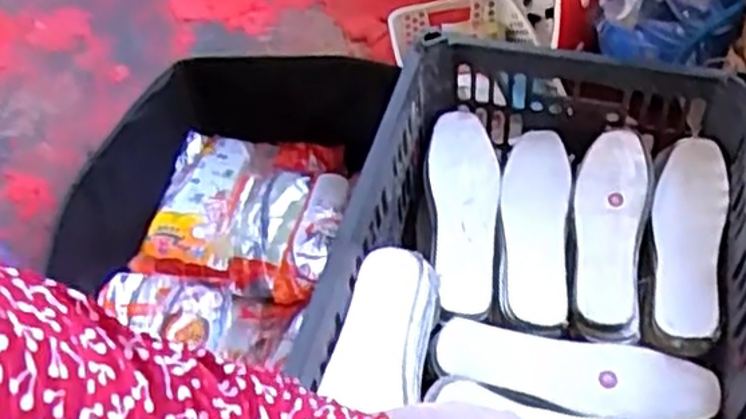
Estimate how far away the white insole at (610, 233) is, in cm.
78.6
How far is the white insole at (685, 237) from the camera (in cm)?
77.3
